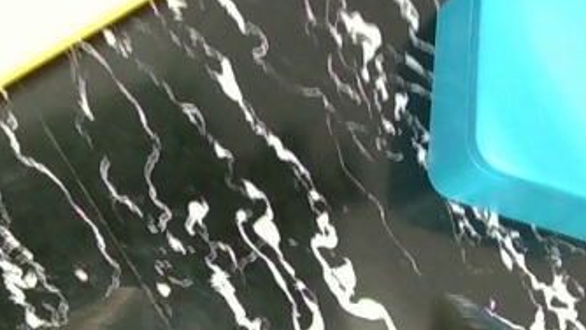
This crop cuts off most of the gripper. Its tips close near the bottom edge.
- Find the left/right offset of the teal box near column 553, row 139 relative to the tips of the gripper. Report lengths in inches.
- right 7.1 in
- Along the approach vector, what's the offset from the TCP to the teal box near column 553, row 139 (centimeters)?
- 27.8 cm
